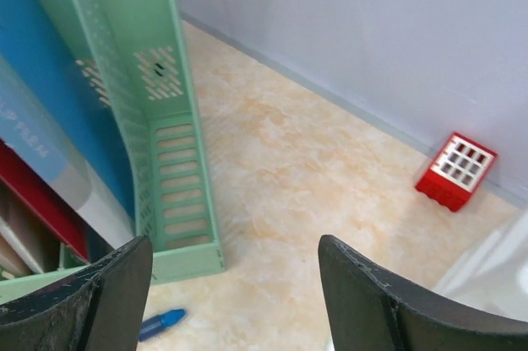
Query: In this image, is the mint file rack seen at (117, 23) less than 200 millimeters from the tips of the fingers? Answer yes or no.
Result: no
